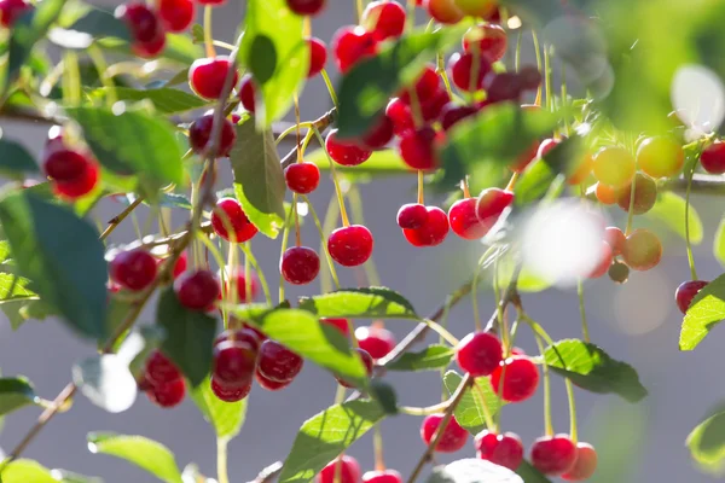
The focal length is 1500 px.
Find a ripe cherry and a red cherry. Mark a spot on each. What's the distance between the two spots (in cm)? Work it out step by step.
Ripe cherry: pixel (448, 435), depth ≈ 68.2 cm
Red cherry: pixel (500, 448), depth ≈ 57.1 cm
Gap in the image plane ≈ 1.6 cm
Depth gap = 68.2 - 57.1 = 11.1 cm
Distance = √(gap in the image plane² + depth gap²) = √(1.6² + 11.1²) = 11.2 cm
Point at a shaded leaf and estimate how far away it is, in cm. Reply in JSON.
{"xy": [360, 304], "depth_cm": 52.3}
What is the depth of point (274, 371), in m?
0.550
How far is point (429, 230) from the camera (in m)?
0.626
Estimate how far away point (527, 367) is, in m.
0.566
